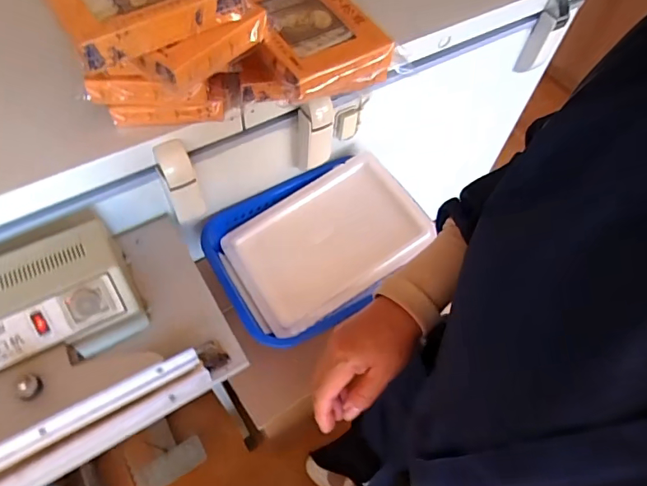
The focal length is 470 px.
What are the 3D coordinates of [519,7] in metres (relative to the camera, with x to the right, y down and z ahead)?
(0.386, -0.464, 0.929)

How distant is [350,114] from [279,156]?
0.153 meters

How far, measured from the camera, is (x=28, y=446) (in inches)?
21.60

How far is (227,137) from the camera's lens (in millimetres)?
752

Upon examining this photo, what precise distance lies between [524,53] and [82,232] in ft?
3.121

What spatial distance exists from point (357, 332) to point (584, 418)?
22.3 cm

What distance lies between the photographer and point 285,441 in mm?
1164

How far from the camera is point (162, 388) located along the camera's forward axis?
0.621m

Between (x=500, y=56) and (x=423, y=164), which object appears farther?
(x=423, y=164)

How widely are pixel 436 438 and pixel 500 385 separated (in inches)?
3.14

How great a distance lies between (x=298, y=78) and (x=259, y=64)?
0.365 feet

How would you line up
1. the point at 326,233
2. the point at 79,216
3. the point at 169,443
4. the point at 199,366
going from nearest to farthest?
the point at 199,366
the point at 79,216
the point at 326,233
the point at 169,443

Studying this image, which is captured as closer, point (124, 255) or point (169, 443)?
point (124, 255)

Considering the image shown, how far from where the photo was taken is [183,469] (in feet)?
3.708

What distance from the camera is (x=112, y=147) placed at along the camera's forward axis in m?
1.354

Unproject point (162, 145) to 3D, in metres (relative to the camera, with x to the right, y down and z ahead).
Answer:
(-0.238, -0.144, 0.698)

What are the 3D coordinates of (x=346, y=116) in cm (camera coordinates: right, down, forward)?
(4.4, -23.6, 88.2)

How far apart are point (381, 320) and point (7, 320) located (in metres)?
0.491

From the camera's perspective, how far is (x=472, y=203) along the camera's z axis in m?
0.448

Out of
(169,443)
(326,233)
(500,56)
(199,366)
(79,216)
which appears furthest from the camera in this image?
(169,443)

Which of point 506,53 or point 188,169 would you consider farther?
point 506,53

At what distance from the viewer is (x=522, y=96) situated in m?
1.217

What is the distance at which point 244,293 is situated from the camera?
84.2 centimetres
